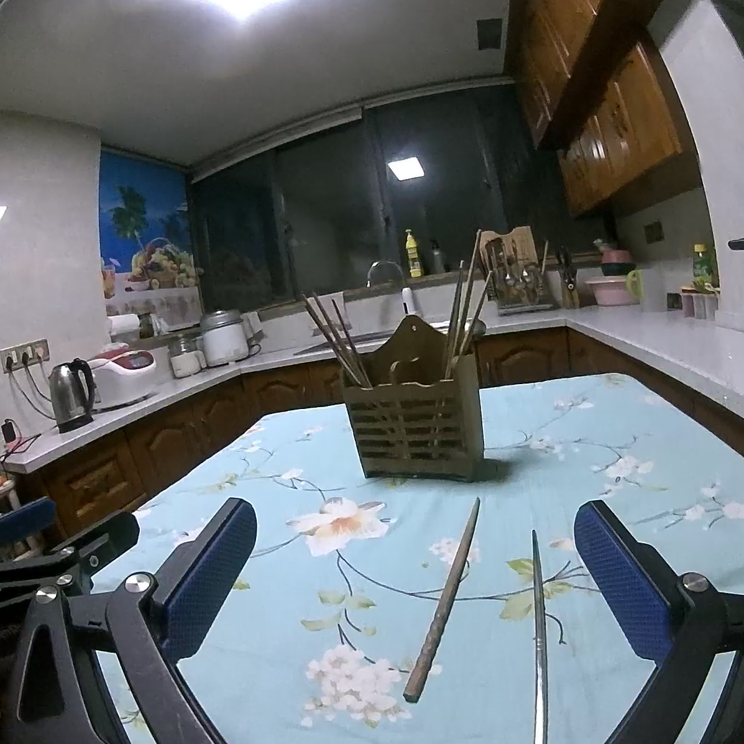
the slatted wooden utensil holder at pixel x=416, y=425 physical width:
6.2 inches
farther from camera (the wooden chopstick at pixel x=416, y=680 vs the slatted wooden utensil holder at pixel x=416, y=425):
the slatted wooden utensil holder
